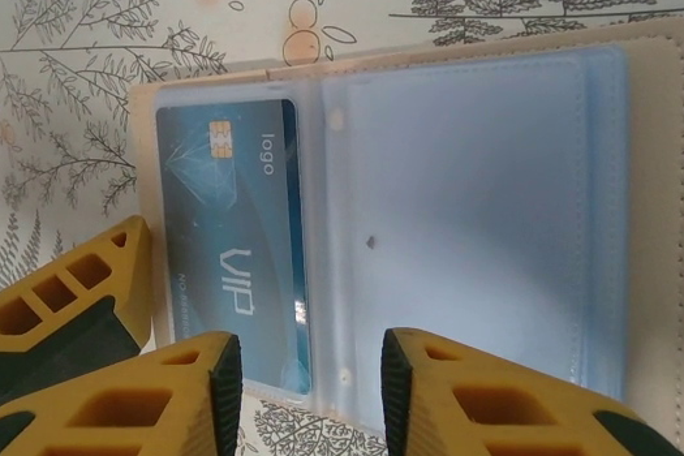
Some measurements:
<question>How much should the claw move across and up or down to aim at the card holder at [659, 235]? Measure in cm.</question>
<answer>Just 7 cm to the right and 2 cm up.</answer>
<question>fingertips to the blue credit card, forward component along the approach axis only? Measure in cm.</question>
<answer>About 7 cm along the axis.</answer>
